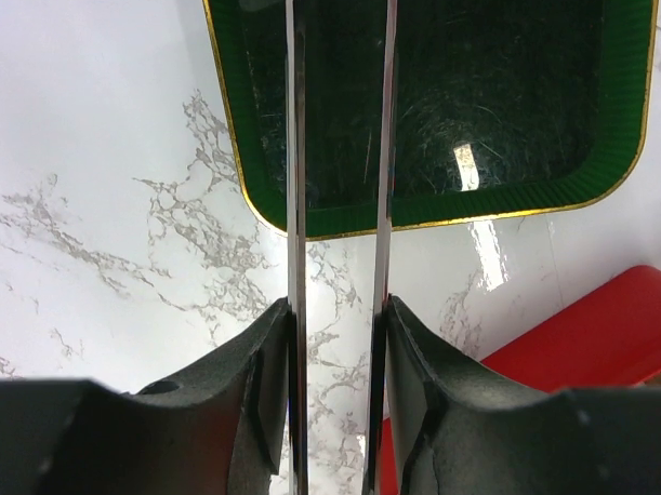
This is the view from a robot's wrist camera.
What depth would a depth sensor at the camera report for the point at <273, 259>?
23.2 cm

Check whether the distance from the camera to the point at <260, 400> is below 3.5 cm.
no

How far are the point at <317, 242> and the point at <5, 347> from each other?
20.0 cm

